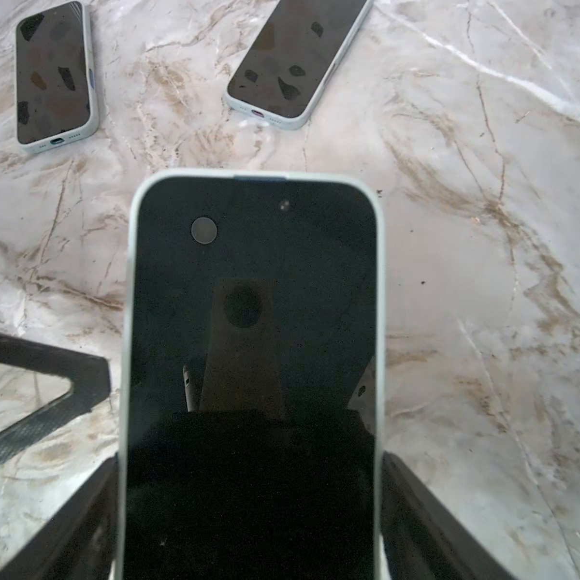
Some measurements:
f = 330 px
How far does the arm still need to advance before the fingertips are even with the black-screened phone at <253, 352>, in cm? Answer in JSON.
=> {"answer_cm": 1.2}
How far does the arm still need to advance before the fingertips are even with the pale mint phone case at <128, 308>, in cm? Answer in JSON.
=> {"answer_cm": 1.7}
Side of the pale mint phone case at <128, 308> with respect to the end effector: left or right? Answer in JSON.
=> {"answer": "left"}
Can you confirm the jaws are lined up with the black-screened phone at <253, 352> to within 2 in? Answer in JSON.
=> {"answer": true}
